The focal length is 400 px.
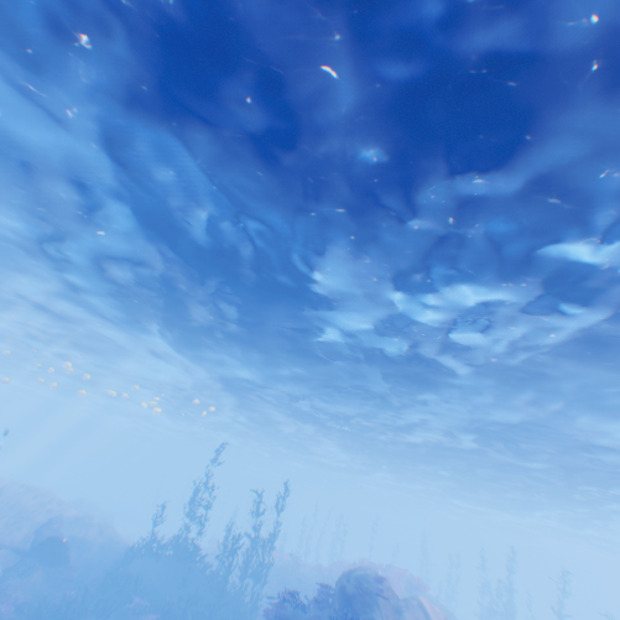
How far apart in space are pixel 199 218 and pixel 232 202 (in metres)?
1.49

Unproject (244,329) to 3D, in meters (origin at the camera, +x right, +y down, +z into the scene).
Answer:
(-3.02, 0.96, 18.02)

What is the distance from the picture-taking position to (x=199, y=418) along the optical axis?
4290cm

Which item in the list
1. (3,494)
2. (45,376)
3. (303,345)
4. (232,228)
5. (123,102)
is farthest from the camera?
(45,376)

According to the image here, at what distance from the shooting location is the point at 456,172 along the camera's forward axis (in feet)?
27.1

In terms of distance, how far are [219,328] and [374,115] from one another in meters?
13.1

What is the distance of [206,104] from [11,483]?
29.4 metres

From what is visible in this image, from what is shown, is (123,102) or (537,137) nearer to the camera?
(537,137)

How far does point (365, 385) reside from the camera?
20.4 m

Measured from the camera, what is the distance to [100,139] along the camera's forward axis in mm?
9928

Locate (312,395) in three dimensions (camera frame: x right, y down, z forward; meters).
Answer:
(0.13, 5.37, 24.29)

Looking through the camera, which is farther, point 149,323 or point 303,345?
point 149,323

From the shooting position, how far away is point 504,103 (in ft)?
22.6

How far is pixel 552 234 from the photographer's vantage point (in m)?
9.00

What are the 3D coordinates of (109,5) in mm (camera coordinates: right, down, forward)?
(-3478, -5233, 7135)

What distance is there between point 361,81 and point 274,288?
799 cm

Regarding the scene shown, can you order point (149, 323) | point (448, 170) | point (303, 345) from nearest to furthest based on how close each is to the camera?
1. point (448, 170)
2. point (303, 345)
3. point (149, 323)

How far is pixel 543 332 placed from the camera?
12300 millimetres

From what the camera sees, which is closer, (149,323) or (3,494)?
(149,323)

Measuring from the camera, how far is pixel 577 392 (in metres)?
15.2

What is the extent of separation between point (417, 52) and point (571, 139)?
10.1 feet

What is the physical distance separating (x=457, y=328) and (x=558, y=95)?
7.93 metres

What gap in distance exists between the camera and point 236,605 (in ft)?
64.6
